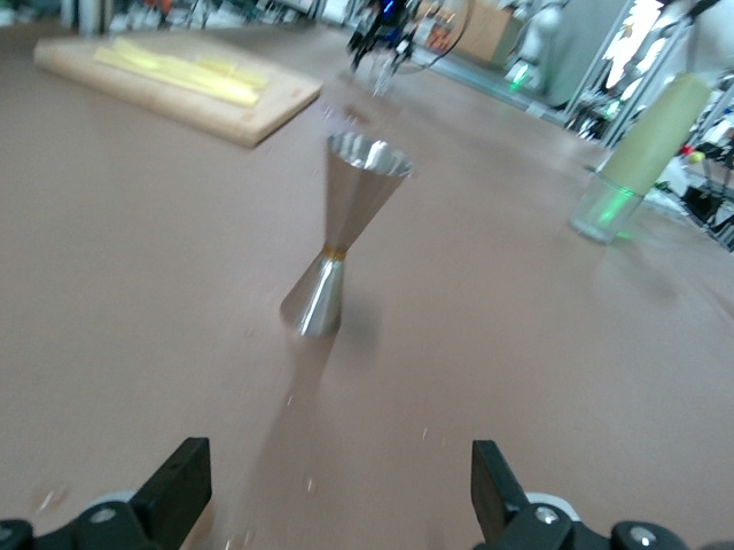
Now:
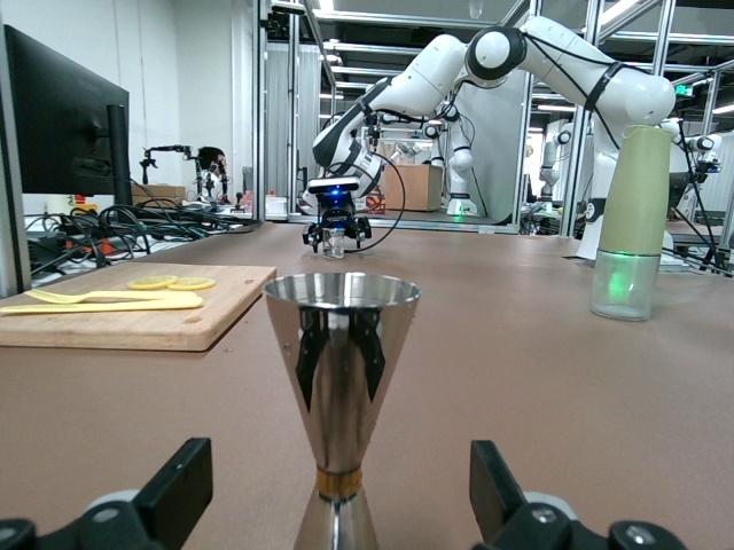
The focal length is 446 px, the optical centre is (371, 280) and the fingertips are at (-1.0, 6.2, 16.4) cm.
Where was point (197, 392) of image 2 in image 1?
[245, 178]
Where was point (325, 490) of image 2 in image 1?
[327, 253]
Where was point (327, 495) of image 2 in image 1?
[325, 255]
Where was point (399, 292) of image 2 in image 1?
[398, 168]
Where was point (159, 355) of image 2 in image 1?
[217, 140]
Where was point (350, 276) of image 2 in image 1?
[375, 146]
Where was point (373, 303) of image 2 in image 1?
[380, 170]
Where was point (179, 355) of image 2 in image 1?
[232, 145]
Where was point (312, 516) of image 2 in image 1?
[315, 266]
